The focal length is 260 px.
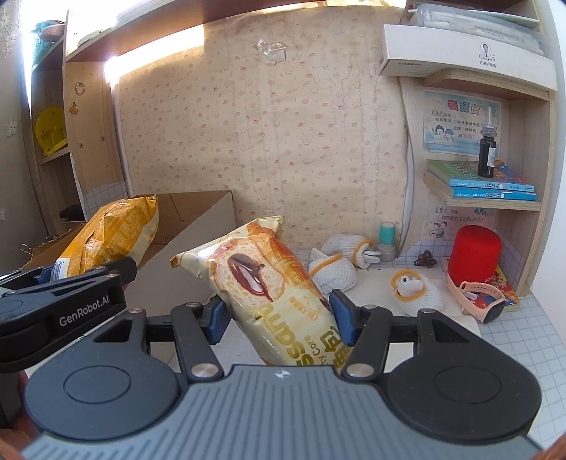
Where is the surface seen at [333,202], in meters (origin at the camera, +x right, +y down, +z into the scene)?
(0.083, -0.049, 0.441)

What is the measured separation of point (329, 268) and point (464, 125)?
11.89 inches

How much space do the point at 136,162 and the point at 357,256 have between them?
0.489 metres

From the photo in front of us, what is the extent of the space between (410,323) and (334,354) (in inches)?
1.57

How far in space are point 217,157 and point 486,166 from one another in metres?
0.429

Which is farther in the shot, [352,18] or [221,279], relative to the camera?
[352,18]

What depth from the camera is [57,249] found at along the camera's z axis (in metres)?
0.296

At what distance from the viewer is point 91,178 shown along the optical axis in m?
0.435

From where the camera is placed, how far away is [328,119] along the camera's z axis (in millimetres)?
382

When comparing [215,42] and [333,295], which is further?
[215,42]

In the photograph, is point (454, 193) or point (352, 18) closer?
point (454, 193)

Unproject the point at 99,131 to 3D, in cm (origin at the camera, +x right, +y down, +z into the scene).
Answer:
(-39.9, -21.7, 43.8)

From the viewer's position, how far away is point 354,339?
3.67 inches

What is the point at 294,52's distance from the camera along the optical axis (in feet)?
1.136

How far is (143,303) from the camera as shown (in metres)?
0.225

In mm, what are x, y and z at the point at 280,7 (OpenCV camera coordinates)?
(-6, -357, 309)

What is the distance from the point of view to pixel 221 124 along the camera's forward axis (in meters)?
0.425

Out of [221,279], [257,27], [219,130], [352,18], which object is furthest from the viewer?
[219,130]

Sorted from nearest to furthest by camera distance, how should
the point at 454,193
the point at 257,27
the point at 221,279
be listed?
the point at 221,279
the point at 454,193
the point at 257,27

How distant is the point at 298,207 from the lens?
0.462 metres

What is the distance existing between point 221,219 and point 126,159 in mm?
304

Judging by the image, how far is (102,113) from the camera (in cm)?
43.5

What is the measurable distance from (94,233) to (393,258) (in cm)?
42.8
